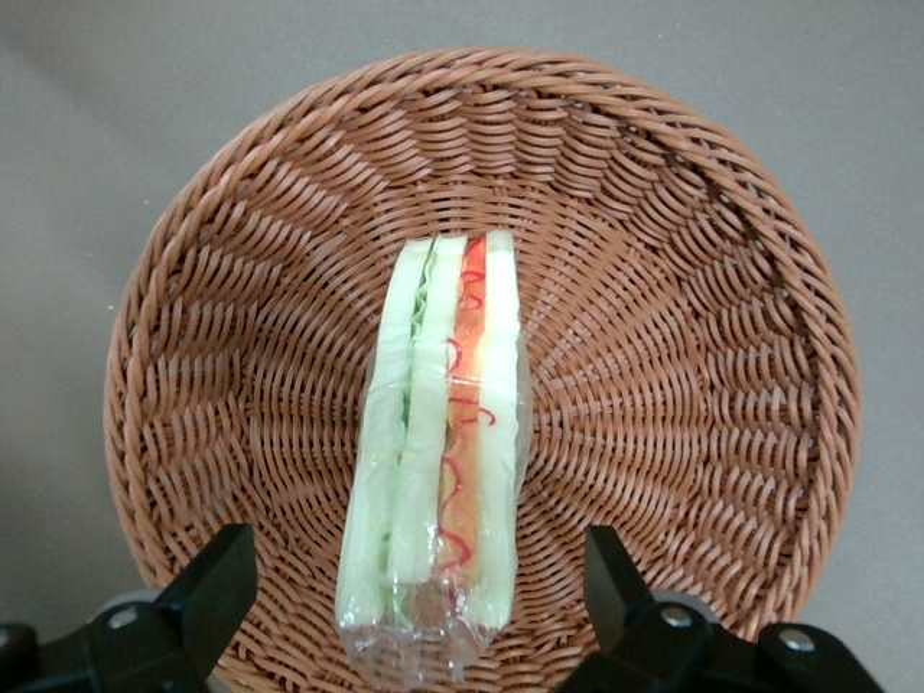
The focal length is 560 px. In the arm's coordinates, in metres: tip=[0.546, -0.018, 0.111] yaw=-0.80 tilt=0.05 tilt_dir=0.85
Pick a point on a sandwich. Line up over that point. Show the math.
Sandwich: pixel (438, 451)
Spot straight below the gripper: (424, 533)
Gap right in the picture ≈ 0.004 m
Gap up in the picture ≈ 0.023 m
Picture right, in the arm's axes = (cos(yaw), sin(yaw)) = (cos(-0.80), sin(-0.80)) = (0.697, -0.717)
Picture up, in the arm's axes = (-sin(yaw), cos(yaw)) = (0.717, 0.697)
Move = gap right · picture right + gap up · picture up = 0.004 · (0.697, -0.717) + 0.023 · (0.717, 0.697) = (0.019, 0.013) m
New position = tip + move = (0.546, -0.018) + (0.019, 0.013) = (0.565, -0.005) m
Distance to move = √(0.019² + 0.013²) = 0.023 m
Lined up before the move (within 0.02 m)? 0.023 ≥ 0.02, so no
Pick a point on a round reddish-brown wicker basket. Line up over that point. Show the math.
Round reddish-brown wicker basket: pixel (693, 289)
Spot straight below the gripper: (424, 533)
Gap right in the picture ≈ 0.114 m
Gap up in the picture ≈ 0.070 m
Picture right, in the arm's axes = (cos(yaw), sin(yaw)) = (cos(-0.80), sin(-0.80)) = (0.697, -0.717)
Picture up, in the arm's axes = (-sin(yaw), cos(yaw)) = (0.717, 0.697)
Move = gap right · picture right + gap up · picture up = 0.114 · (0.697, -0.717) + 0.070 · (0.717, 0.697) = (0.130, -0.033) m
New position = tip + move = (0.546, -0.018) + (0.130, -0.033) = (0.676, -0.051) m
Distance to move = √(0.130² + (-0.033)²) = 0.134 m
Lined up before the move (within 0.02 m)? 0.134 ≥ 0.02, so no
